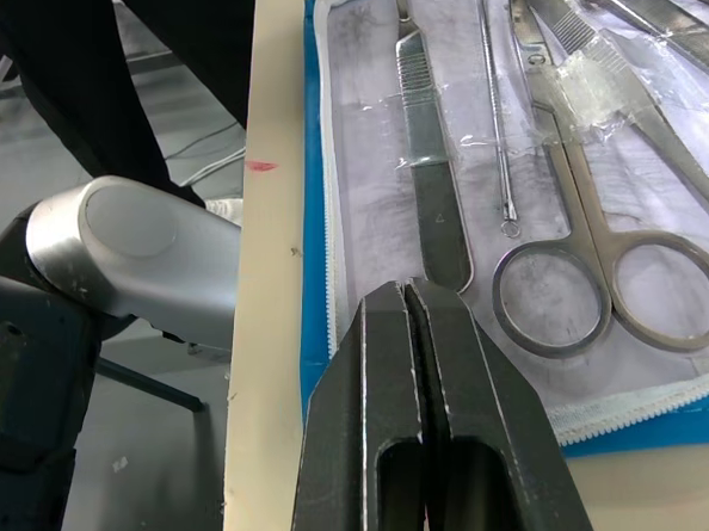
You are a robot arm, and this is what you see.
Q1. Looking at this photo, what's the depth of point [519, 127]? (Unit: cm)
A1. Around 12.5 cm

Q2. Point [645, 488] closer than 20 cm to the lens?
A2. Yes

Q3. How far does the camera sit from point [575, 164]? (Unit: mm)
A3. Around 117 mm

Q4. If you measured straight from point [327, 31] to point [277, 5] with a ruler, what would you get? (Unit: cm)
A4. Around 4.1 cm

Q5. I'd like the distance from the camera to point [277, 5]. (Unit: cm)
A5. Around 18.6 cm

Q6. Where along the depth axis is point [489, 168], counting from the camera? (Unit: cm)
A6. Around 11.8 cm

